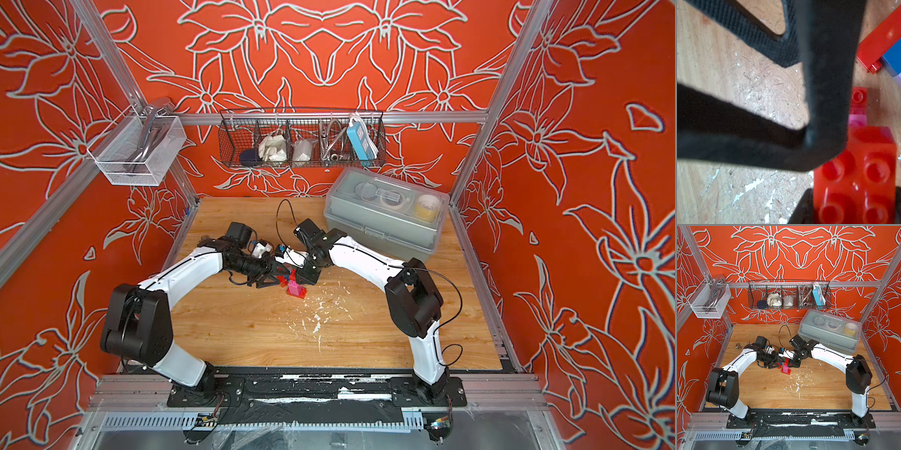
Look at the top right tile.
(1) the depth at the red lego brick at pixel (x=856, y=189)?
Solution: 7 cm
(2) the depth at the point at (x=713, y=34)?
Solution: 24 cm
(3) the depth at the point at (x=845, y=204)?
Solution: 7 cm
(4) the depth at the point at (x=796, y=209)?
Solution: 8 cm
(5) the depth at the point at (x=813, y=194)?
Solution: 8 cm
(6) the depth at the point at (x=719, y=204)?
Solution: 24 cm
